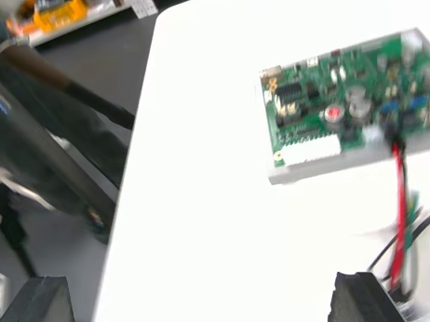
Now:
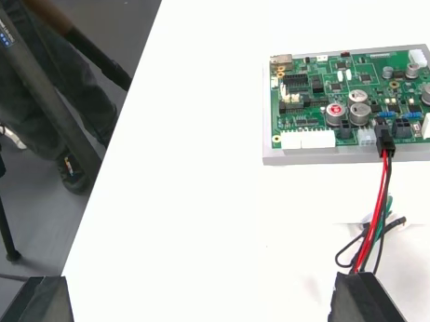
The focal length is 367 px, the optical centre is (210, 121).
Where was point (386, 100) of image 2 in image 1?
[387, 93]
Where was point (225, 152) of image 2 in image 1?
[237, 176]
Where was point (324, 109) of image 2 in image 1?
[323, 113]
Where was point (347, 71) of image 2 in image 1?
[340, 69]
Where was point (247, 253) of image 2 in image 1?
[277, 281]
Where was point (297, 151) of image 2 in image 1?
[302, 164]
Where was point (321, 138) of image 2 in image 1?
[325, 145]
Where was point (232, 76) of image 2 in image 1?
[232, 98]
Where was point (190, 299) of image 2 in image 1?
out of view
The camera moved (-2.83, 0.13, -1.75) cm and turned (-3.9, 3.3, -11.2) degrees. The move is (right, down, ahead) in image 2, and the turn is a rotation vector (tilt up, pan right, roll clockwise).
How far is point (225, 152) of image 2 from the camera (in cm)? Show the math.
Same point in image 1: (237, 176)
Lens distortion: small
With the camera's turn undone = (237, 176) rotated by (3.9, -3.3, 11.2) degrees = (207, 153)
Disparity in x = 207 - 225 = -18 px
Pixels from centre = 207 - 210 = -3 px
Depth = (focal length * move right - pixels from centre * move ahead) / disparity = (367 * (-2.83) - (-3) * (-1.75)) / (-18) = (-1038.61 - 5.25) / (-18) = -1043.86 / (-18) = 58.0 cm
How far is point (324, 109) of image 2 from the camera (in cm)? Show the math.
Same point in image 1: (323, 113)
Lens distortion: small
With the camera's turn undone = (323, 113) rotated by (3.9, -3.3, 11.2) degrees = (302, 108)
Disparity in x = 302 - 324 = -22 px
Pixels from centre = 302 - 210 = 92 px
Depth = (focal length * move right - pixels from centre * move ahead) / disparity = (367 * (-2.83) - 92 * (-1.75)) / (-22) = (-1038.61 - (-161)) / (-22) = -877.61 / (-22) = 39.9 cm
